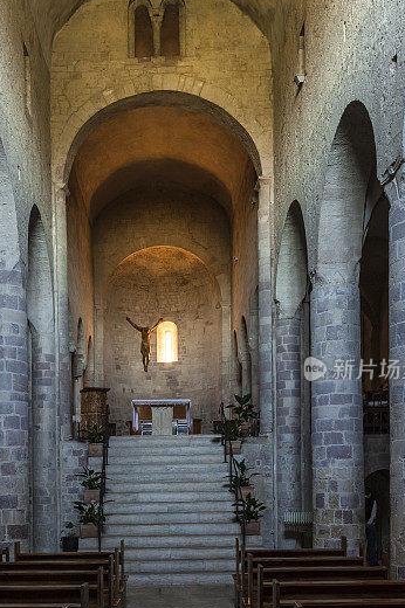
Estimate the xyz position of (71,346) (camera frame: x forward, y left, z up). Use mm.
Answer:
(16950, 2939, -963)

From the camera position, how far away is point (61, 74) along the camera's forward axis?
1601cm

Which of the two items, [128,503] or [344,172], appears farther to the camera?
[128,503]

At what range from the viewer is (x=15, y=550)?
870 cm

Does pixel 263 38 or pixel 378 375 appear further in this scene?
pixel 378 375

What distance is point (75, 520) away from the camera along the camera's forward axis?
1463 cm

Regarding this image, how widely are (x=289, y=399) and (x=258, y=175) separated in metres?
4.84

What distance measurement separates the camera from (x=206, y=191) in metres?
24.8

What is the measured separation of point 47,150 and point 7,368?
591 cm

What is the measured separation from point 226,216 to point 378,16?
1651 centimetres

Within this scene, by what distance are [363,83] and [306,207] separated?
3503 mm

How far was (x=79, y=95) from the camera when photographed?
1597 cm

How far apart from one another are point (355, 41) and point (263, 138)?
637 centimetres

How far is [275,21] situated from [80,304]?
8.72 metres

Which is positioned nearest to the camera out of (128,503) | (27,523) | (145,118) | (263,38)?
(27,523)

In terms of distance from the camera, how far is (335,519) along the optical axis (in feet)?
35.3

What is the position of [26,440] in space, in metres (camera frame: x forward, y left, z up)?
(11.04, 2.61, -2.02)

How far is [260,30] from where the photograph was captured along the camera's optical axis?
16204mm

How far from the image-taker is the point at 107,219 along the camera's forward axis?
83.0 ft

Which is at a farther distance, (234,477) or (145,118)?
(145,118)

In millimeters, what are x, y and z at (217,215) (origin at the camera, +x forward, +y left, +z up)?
(25386, -474, 2894)

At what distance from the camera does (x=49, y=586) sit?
5.56 meters

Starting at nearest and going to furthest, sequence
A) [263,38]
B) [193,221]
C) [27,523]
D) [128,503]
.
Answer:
[27,523] < [128,503] < [263,38] < [193,221]
